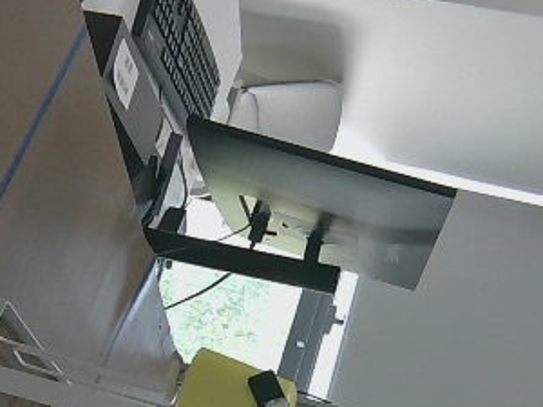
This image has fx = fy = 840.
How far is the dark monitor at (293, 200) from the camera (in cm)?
108.2
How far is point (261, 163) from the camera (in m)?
1.015
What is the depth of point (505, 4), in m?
2.084
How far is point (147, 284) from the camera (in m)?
1.113
